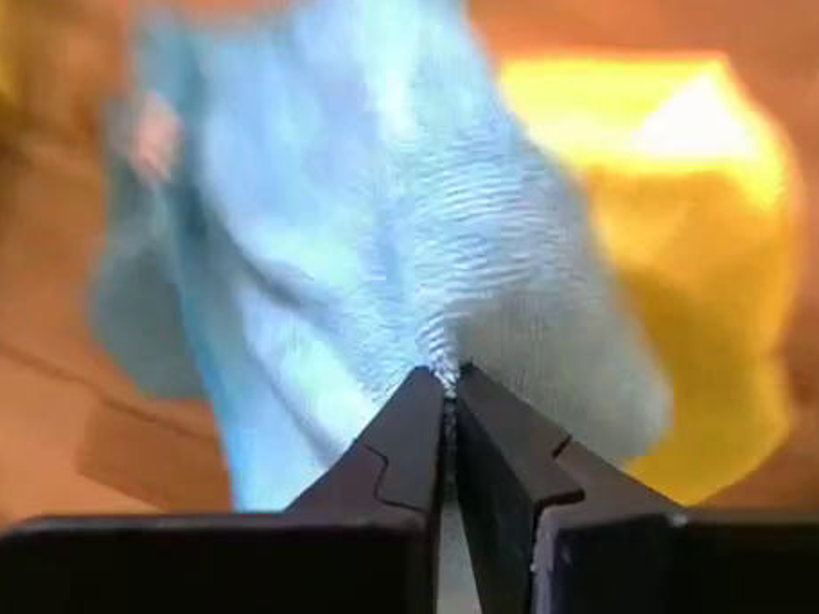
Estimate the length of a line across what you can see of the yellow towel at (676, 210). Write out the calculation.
Real size ~ 15.3 cm
Opposite edges: (625, 55), (761, 462)
Apparent size = sqrt((761 - 625)**2 + (462 - 55)**2) = 429 px
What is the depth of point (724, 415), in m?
0.184
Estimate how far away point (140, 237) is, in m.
0.223
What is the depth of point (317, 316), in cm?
14.1
